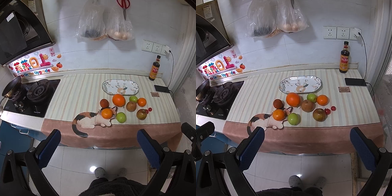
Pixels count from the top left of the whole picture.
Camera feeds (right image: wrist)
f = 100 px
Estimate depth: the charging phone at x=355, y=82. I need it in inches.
26.0 in
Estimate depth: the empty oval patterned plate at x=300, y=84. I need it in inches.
27.1 in
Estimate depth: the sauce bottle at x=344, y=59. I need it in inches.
25.5 in
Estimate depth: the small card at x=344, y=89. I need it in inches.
25.0 in
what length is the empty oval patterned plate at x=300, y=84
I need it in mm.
287 mm
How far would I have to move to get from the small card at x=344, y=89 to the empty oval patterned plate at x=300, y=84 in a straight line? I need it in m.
0.292 m
